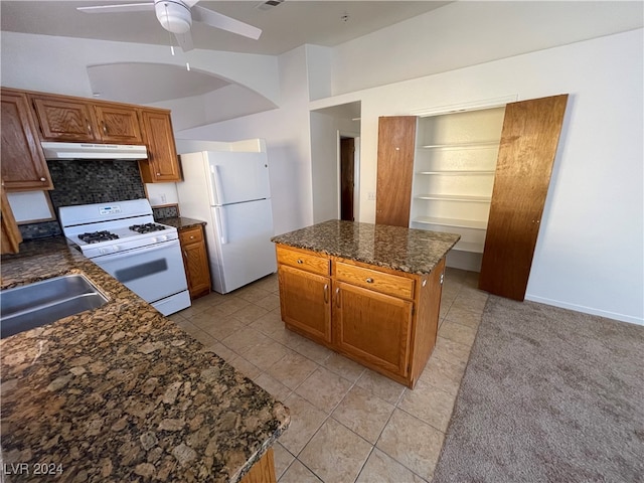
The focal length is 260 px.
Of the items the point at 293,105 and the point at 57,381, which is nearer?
the point at 57,381

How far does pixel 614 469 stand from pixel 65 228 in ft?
13.6

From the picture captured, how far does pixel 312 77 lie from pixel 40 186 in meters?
3.28

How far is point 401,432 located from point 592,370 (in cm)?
152

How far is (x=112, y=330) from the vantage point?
0.96 metres

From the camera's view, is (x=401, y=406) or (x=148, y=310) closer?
(x=148, y=310)

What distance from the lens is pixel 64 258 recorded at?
71.1 inches

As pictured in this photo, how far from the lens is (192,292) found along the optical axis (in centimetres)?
303

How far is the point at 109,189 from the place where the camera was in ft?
9.02

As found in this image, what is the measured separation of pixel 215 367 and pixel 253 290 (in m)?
2.61

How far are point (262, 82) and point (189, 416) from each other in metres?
4.32

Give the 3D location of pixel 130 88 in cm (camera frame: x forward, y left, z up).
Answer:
(444, 322, 258)

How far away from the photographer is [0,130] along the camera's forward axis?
1.95 m

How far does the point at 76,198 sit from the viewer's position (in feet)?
8.37

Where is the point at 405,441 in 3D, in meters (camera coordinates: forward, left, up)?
(1.47, -0.46, -1.11)

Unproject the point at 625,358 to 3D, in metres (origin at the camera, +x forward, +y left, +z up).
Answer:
(1.99, -2.28, -0.88)

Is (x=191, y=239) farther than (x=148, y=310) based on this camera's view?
Yes

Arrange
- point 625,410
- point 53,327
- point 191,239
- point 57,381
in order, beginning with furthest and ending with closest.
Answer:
point 191,239
point 625,410
point 53,327
point 57,381

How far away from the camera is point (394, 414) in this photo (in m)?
1.63

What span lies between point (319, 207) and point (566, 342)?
3.34 m

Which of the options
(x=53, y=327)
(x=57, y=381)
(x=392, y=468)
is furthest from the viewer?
(x=392, y=468)

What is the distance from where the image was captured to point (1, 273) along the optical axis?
1.54m

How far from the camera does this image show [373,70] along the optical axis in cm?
360
